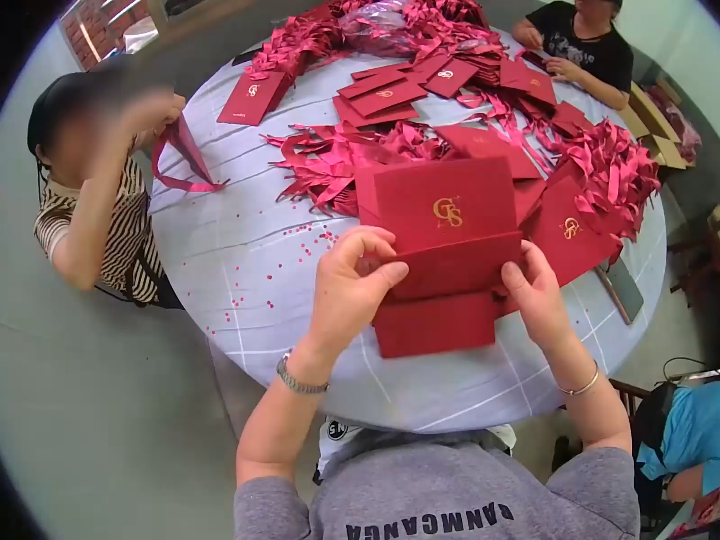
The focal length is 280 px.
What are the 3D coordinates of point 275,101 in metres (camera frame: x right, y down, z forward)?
(-0.191, -0.368, 0.501)

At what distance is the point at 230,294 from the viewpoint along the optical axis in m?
0.372

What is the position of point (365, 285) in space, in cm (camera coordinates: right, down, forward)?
(0.5, 1.3, 23.8)

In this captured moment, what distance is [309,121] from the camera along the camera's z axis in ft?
1.590

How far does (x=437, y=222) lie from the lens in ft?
0.879

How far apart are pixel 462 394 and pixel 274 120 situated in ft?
1.955

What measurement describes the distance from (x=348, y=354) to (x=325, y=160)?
31.3 cm

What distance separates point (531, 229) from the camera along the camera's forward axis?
0.365 metres

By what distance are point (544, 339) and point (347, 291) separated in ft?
0.685

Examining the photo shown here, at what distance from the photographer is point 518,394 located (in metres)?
0.295

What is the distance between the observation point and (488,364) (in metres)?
0.315

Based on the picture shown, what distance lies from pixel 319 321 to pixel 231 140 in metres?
0.466

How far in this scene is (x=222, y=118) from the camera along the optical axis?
52.2 cm

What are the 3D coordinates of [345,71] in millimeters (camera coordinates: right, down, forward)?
(-49, -488, 550)

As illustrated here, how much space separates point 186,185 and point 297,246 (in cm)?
30.2

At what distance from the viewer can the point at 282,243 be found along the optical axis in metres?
0.394

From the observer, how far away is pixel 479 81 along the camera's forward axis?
482mm

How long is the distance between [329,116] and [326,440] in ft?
2.045
